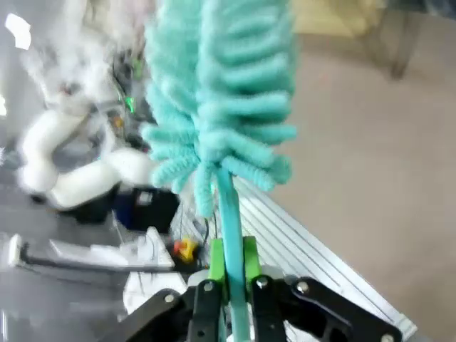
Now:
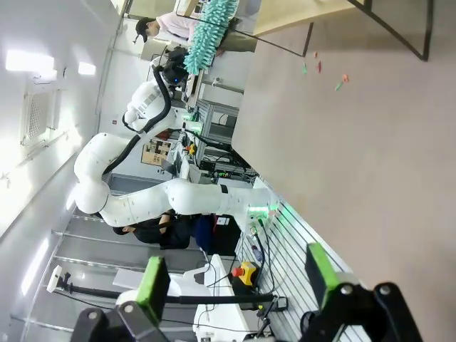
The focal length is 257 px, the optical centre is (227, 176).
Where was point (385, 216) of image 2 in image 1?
[350, 193]
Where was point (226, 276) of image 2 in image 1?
[165, 249]
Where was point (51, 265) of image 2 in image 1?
out of view
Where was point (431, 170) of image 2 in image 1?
[392, 161]
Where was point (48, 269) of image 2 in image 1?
out of view
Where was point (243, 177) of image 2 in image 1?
hidden
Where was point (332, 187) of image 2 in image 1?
[299, 166]
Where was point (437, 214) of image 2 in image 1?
[395, 194]
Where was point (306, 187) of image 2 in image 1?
hidden
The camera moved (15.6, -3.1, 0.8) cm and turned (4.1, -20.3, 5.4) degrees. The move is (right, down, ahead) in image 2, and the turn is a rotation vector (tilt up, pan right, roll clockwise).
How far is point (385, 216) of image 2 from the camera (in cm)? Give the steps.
Same point in image 1: (350, 193)
Lens distortion: too large to triangulate
Estimated depth: about 36.2 cm
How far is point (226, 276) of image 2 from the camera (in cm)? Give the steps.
Same point in image 1: (165, 249)
Lens distortion: too large to triangulate
Estimated depth: about 106.4 cm
